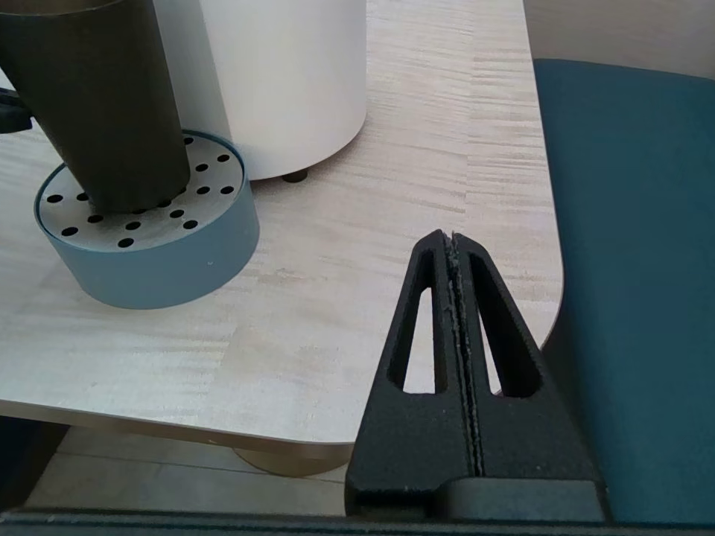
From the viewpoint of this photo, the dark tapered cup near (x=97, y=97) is 23 cm away.
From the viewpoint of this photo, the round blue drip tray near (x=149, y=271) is 27 cm away.
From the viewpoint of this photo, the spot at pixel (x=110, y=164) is 26 cm away.
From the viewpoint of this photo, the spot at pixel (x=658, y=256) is 68 cm away.
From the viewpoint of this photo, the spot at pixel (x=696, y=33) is 114 cm away.
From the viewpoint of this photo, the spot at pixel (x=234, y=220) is 29 cm away.
